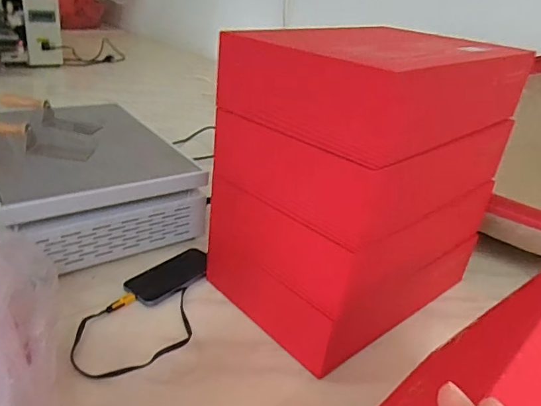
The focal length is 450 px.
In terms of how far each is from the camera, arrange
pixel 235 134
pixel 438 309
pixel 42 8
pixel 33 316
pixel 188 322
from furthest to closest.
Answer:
1. pixel 42 8
2. pixel 438 309
3. pixel 188 322
4. pixel 235 134
5. pixel 33 316

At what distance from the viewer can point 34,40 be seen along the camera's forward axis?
1699mm

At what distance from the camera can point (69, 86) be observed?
72.31 inches

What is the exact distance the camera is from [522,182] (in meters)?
1.360

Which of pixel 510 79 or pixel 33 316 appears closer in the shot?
pixel 33 316

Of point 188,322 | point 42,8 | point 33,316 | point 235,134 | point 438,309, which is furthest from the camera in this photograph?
point 42,8

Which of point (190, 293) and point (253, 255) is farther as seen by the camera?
point (190, 293)

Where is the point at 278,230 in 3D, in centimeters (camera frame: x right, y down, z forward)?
(0.9, 3.3, 54.2)

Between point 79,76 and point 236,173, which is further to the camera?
point 79,76

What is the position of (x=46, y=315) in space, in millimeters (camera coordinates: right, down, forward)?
(-217, 109, 427)

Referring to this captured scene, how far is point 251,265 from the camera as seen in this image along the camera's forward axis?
1.954 feet

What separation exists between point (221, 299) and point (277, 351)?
0.394 ft

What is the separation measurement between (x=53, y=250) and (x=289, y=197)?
35.5cm

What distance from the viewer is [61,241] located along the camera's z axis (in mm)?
634

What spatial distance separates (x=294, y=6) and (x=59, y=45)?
0.942 metres

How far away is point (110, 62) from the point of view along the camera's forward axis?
198.8cm

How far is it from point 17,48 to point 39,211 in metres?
1.382

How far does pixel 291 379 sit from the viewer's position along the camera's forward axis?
55.0 cm

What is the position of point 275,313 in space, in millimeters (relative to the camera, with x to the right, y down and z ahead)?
(6, 143, 584)

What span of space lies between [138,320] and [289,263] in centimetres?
22.3

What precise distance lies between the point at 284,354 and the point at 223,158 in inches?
10.41

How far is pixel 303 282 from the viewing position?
53.4 centimetres

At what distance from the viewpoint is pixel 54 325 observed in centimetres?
43.6
